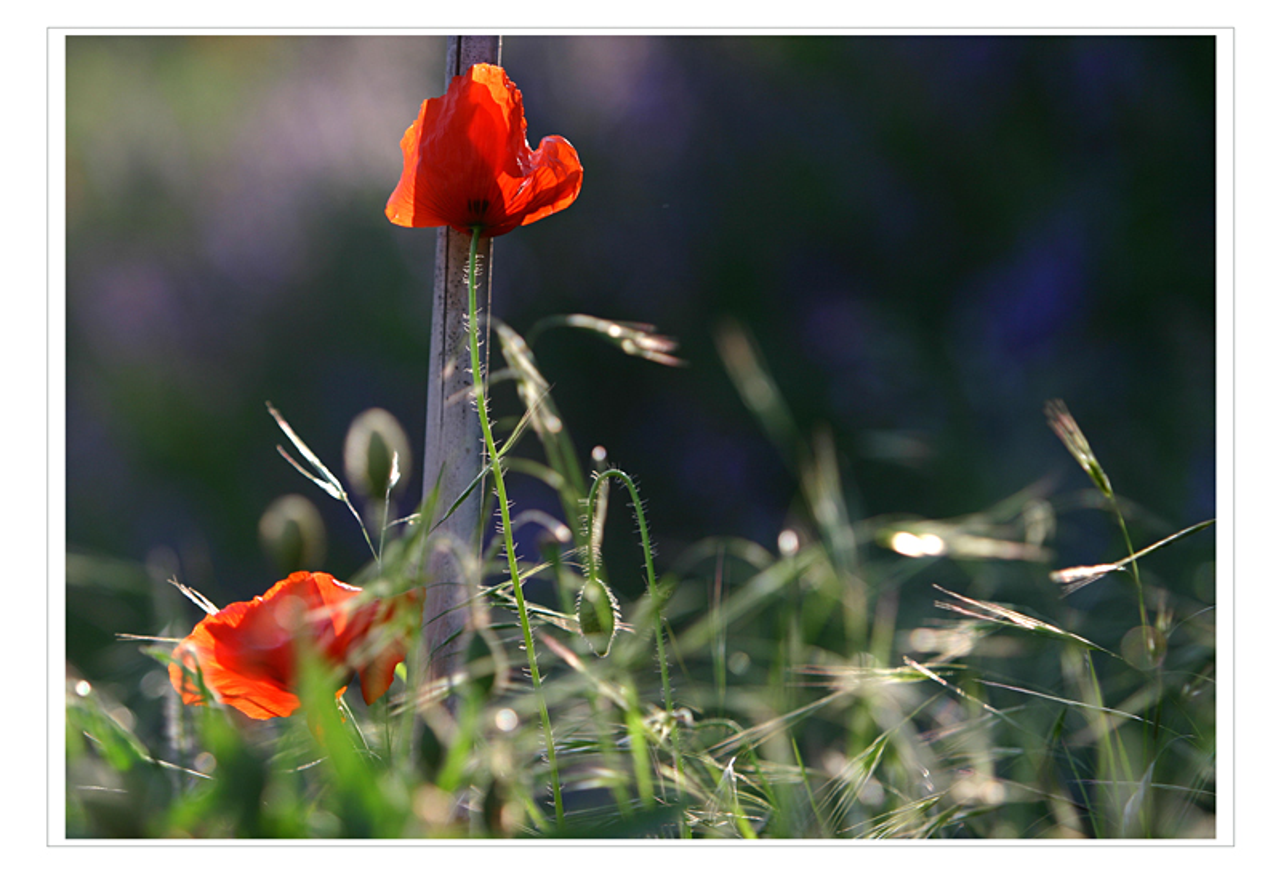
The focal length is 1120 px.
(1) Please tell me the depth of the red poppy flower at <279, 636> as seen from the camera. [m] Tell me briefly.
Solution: I'd say 0.346m.
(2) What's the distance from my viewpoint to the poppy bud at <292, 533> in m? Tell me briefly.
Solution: It's about 0.403m away.
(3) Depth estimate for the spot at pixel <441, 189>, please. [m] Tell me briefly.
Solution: 0.390m from the camera.
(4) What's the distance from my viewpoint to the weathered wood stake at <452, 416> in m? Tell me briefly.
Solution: The depth is 0.410m.
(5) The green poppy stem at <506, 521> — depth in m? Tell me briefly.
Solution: Approximately 0.363m.
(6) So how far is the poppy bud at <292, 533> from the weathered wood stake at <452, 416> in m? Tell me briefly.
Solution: Around 0.071m, point to point.
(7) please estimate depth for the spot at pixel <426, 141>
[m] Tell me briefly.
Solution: That's 0.387m.
